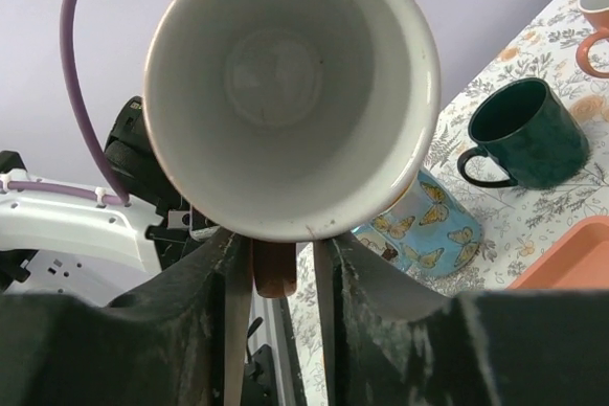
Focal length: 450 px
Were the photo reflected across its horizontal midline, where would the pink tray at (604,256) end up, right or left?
Right
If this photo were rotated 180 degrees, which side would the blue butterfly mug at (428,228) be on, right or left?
Left
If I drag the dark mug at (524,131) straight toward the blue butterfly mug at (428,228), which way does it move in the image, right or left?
Left
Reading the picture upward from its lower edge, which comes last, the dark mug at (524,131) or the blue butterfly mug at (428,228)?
The dark mug
